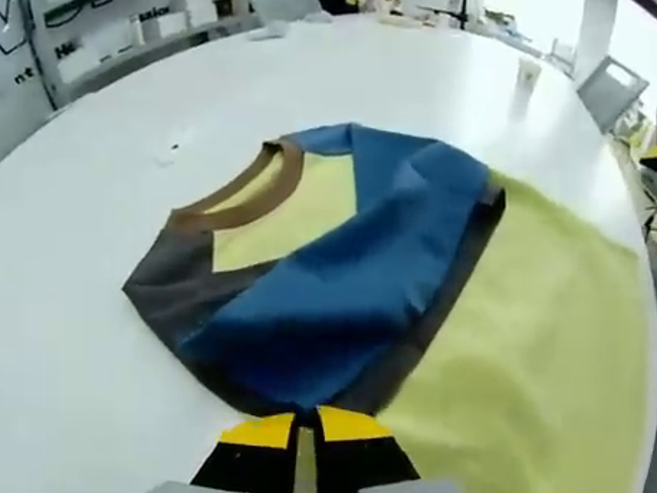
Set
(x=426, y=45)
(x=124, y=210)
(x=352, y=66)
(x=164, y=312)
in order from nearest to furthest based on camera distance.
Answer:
(x=164, y=312) → (x=124, y=210) → (x=352, y=66) → (x=426, y=45)

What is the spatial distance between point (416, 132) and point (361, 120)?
0.069 m

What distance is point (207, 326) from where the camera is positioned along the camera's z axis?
149mm

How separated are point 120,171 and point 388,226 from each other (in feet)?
1.001

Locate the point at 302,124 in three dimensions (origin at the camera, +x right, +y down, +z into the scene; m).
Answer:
(-0.029, -0.146, 0.344)

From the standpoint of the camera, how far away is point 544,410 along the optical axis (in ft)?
0.446

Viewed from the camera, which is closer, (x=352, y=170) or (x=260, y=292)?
(x=260, y=292)

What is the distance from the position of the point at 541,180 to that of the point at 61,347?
50.5 centimetres

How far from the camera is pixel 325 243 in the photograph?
0.618ft

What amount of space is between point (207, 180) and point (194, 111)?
19.6 centimetres

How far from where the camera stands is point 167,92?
18.29 inches

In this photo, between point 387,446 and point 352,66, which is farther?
point 352,66

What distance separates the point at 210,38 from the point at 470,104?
2.717 m

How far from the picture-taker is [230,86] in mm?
449

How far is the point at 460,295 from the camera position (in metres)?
0.192

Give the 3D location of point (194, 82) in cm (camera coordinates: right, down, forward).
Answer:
(-24.7, -32.3, 48.8)

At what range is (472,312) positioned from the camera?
7.21 inches

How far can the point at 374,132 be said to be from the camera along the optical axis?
31.1 cm

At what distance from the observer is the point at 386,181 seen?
0.247 metres

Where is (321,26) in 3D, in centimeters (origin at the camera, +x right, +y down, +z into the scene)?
(-0.6, -82.8, 93.0)

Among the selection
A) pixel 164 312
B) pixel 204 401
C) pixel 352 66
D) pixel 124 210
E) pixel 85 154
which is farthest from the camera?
pixel 352 66

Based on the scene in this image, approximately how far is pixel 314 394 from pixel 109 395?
0.129 metres

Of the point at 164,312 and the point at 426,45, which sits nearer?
the point at 164,312
